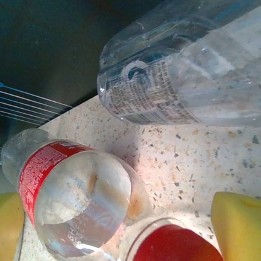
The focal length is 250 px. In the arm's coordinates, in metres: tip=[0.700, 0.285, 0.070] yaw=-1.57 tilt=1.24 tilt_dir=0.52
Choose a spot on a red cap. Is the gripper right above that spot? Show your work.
Red cap: pixel (175, 246)
Spot straight below the gripper: (199, 212)
Offset right in the image ≈ 0.019 m (measured parallel to the ground, though from here the point appears left of the landing spot)
Offset up in the image ≈ -0.015 m
Image right, in the arm's axes = (cos(yaw), sin(yaw)) = (cos(-1.57), sin(-1.57)) = (0.001, -1.000)
Image up, in the arm's axes = (-sin(yaw), cos(yaw)) = (1.000, 0.001)
Move = offset right * image right + offset up * image up = 0.019 * (0.001, -1.000) + (-0.015) * (1.000, 0.001) = (-0.015, -0.019) m
New position = tip + move = (0.700, 0.285) + (-0.015, -0.019) = (0.685, 0.266) m
Length of the move = sqrt((-0.015)^2 + (-0.019)^2) = 0.024 m
Lined up (within 0.02 m)? 0.024 >= 0.02, so no
